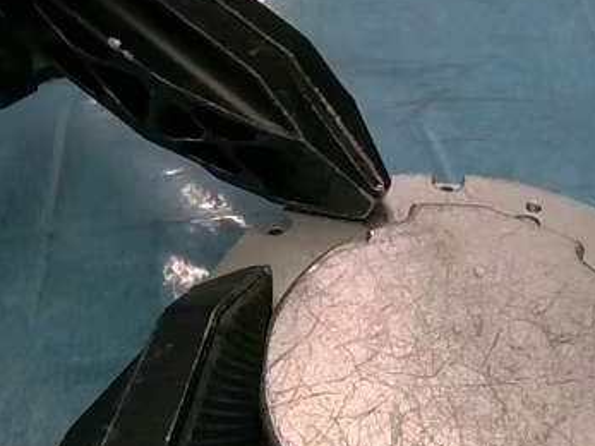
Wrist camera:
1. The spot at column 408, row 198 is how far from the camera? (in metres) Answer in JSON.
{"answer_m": 0.114}
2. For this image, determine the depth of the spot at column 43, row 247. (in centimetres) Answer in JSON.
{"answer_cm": 15.7}
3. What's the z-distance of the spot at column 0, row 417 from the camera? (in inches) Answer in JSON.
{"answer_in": 5.0}
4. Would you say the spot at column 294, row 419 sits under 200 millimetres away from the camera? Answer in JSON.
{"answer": true}
